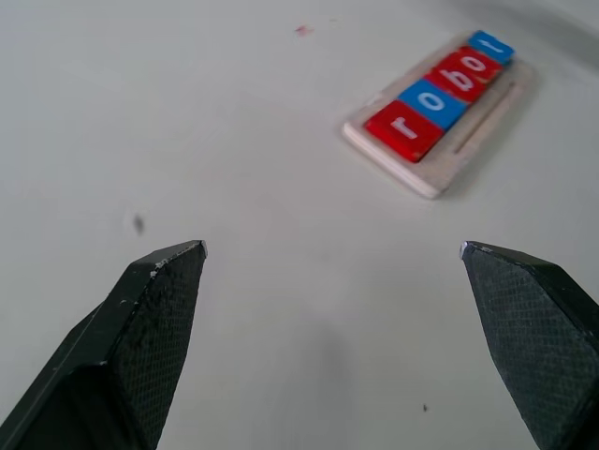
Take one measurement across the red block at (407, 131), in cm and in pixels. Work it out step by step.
Actual size ≈ 3.2 cm
Edges: (379, 111), (430, 148)
Size in pixels = √((430 - 379)² + (148 - 111)²) = 63 px
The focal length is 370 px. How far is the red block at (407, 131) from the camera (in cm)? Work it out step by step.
Depth = focal length × actual size / size in pixels = 370 × 3.2 / 63 = 18.8 cm
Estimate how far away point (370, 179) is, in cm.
17.4
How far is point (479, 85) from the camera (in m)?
0.225
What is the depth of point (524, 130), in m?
0.222
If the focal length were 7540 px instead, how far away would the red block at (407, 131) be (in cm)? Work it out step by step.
Depth = focal length × actual size / size in pixels = 7540 × 3.2 / 63 = 383.0 cm
